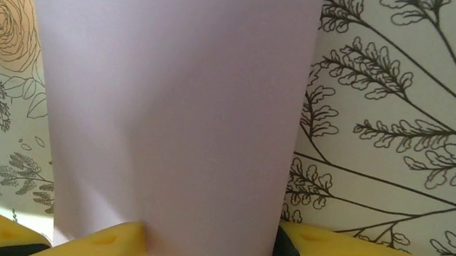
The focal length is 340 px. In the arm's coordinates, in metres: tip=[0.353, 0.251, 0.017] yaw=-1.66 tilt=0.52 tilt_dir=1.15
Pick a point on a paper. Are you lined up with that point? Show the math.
Paper: at (178, 7)
Spot straight below the gripper: (210, 235)
Error right in the image ≈ -0.004 m
Error up in the image ≈ 0.061 m
Image right, in the arm's axes = (cos(yaw), sin(yaw)) = (cos(-1.66), sin(-1.66)) = (-0.089, -0.996)
Image up, in the arm's axes = (-sin(yaw), cos(yaw)) = (0.996, -0.089)
Move = error right × image right + error up × image up = -0.004 × (-0.089, -0.996) + 0.061 × (0.996, -0.089) = (0.061, -0.001) m
Target = tip + move = (0.353, 0.251) + (0.061, -0.001) = (0.414, 0.250) m
Distance to move = √(0.061² + (-0.001)²) = 0.061 m
Lined up (within 0.02 m)? 0.061 ≥ 0.02, so no
